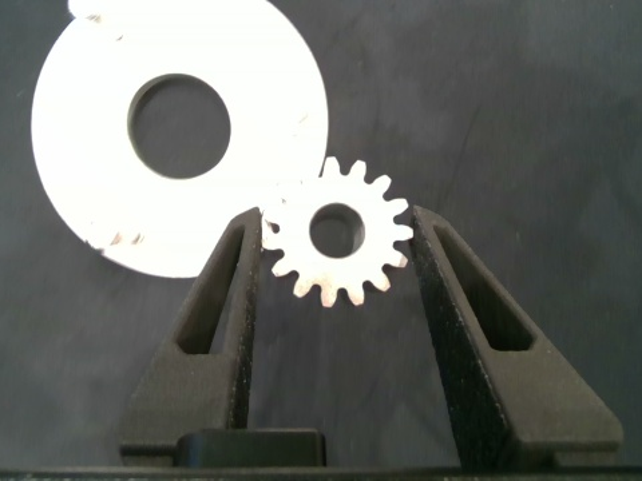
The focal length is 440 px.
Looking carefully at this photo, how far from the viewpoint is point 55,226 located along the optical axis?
0.21m

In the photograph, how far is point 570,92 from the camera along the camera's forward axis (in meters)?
0.21

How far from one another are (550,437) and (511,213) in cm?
16.4

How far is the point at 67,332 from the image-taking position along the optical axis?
212 mm

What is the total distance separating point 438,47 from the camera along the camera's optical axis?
206mm

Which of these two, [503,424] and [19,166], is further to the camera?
[19,166]

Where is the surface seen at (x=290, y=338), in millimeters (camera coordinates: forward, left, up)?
(215, 15, -49)

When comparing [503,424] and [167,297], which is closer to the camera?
[503,424]

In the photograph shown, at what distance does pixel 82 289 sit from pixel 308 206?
15.5 cm

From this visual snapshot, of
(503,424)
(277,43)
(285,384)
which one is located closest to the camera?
(503,424)

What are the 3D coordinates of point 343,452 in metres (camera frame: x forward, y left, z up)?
(0.219, -0.011, -0.107)

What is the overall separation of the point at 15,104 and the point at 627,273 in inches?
12.20

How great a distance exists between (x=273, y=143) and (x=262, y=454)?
6.32 inches

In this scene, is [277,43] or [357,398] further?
[357,398]

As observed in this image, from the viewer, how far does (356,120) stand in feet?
0.68

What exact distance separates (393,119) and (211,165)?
0.09 meters

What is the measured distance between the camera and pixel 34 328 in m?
0.21

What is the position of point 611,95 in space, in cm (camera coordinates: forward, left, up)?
(21.0, -13.6, 6.8)

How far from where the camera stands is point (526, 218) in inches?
8.39

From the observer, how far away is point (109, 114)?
198 millimetres

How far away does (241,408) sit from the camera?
2.92 inches

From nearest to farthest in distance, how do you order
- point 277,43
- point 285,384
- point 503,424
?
point 503,424 → point 277,43 → point 285,384

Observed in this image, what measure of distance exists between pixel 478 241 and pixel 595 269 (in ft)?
0.19
